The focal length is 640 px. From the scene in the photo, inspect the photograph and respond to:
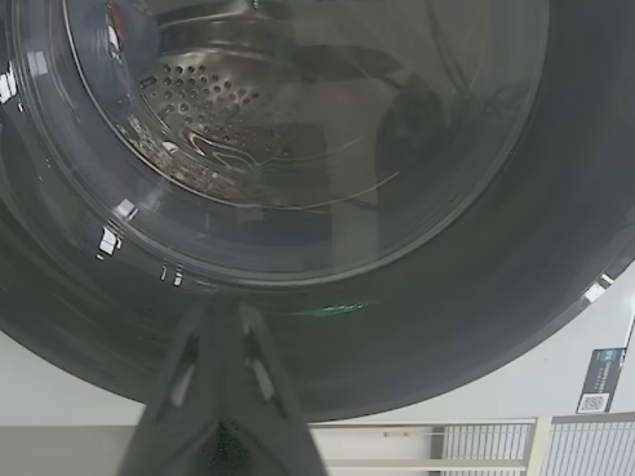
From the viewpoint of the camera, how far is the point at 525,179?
356 millimetres

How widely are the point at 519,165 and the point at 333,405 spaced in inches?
7.07

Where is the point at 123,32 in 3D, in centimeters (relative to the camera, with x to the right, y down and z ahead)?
(-10.8, -11.4, 33.6)

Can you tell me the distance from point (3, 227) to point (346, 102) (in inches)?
8.14

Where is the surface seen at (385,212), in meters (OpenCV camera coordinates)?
(0.040, -0.015, 0.380)

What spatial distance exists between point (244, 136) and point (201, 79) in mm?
42

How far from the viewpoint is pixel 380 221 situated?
1.249 ft

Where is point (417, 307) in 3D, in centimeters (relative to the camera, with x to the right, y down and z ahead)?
(5.9, 4.2, 38.5)

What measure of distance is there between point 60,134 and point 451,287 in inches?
9.60

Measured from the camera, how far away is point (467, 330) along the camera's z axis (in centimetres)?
38.7

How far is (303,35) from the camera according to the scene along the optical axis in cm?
34.5

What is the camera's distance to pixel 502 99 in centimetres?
34.3

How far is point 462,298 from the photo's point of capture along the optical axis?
382mm

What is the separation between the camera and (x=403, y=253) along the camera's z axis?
0.38 meters

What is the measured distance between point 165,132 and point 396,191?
141 millimetres

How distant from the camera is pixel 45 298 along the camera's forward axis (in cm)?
35.3

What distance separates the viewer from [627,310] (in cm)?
43.0

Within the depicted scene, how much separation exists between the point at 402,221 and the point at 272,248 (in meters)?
0.08
